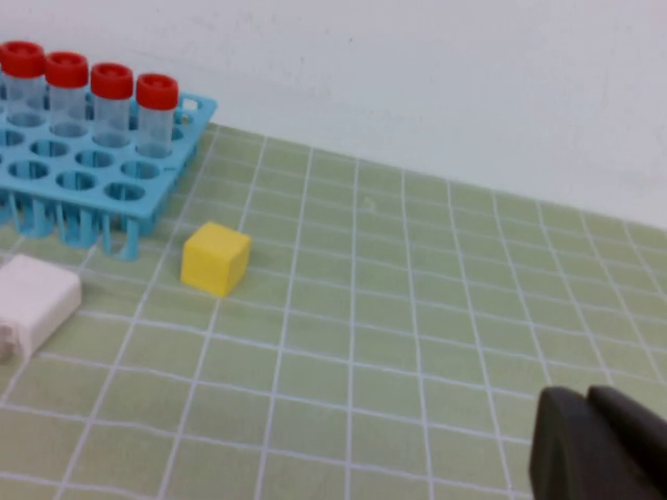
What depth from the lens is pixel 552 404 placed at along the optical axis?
4.18 inches

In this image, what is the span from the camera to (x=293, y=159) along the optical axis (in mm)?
670

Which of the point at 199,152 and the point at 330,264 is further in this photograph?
the point at 199,152

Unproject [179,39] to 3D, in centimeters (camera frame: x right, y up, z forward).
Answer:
(-14.9, 22.3, 64.4)

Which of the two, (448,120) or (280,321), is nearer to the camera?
(280,321)

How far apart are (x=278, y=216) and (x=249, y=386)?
0.210 meters

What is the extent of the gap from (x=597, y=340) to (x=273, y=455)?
1.023 feet

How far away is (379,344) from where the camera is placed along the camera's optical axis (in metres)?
0.470

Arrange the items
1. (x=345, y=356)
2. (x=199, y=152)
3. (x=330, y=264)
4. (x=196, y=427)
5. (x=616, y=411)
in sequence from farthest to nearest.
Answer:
(x=199, y=152) > (x=330, y=264) > (x=345, y=356) > (x=196, y=427) > (x=616, y=411)

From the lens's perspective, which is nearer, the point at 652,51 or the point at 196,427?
the point at 196,427

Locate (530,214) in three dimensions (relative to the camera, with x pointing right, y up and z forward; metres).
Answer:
(0.224, 0.048, 0.693)

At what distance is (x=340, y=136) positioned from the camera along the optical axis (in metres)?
0.694

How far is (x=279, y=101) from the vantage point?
2.217ft

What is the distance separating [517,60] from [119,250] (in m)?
0.425

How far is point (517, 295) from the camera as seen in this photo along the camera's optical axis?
1.848 ft

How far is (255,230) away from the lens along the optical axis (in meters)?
0.552

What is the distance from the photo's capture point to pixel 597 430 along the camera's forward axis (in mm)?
95

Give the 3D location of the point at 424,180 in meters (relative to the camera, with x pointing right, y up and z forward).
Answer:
(0.110, 0.086, 0.700)

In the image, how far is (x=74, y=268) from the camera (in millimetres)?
459

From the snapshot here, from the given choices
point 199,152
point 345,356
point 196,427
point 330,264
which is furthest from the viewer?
point 199,152

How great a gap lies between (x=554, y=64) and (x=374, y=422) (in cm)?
42.3

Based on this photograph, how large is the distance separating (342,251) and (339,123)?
19.1 centimetres

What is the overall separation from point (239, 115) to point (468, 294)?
0.321 metres
